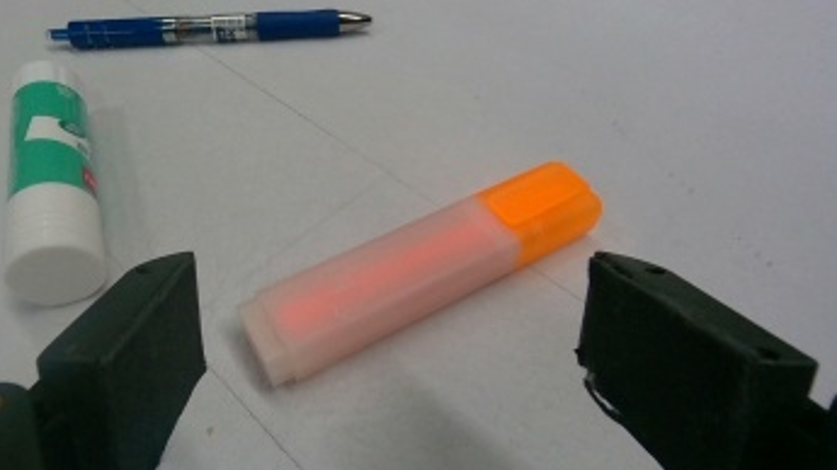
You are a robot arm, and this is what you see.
(1) Who is nearer to the camera, the glue stick at 54,216 or the blue pen?
Solution: The glue stick is nearer the lens.
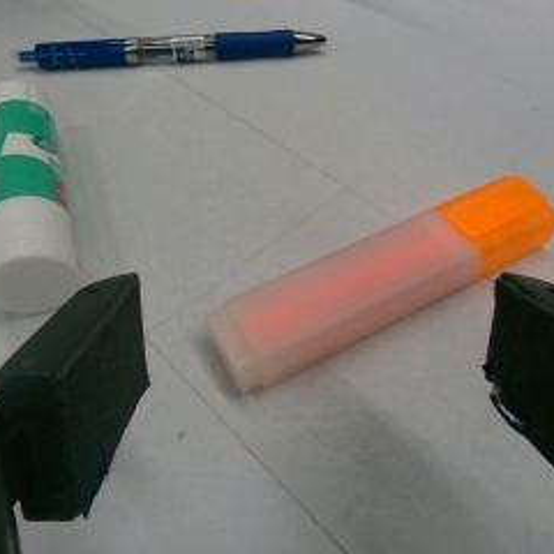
(2) Who is nearer to the camera, the blue pen or the glue stick at 28,248?
Solution: The glue stick is nearer the lens.
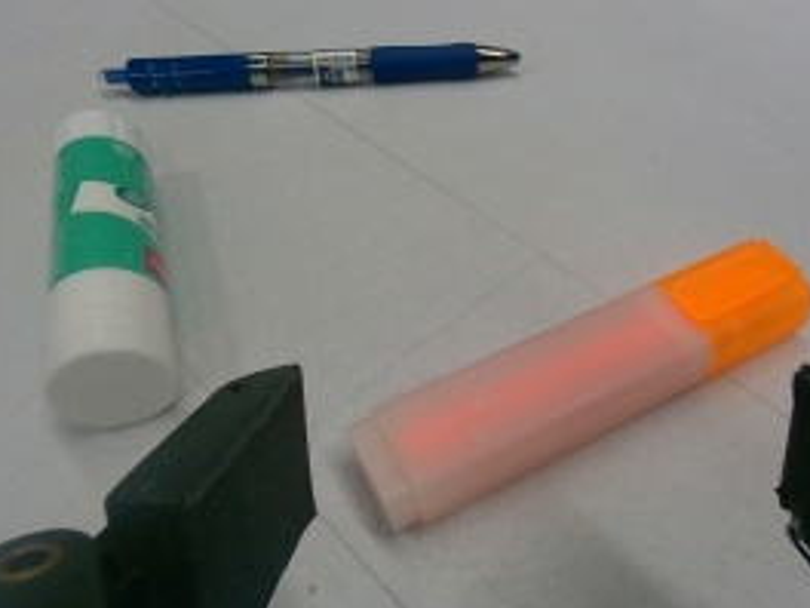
(3) Who is nearer to the camera, the blue pen or the orange highlighter?
Solution: The orange highlighter is nearer the lens.
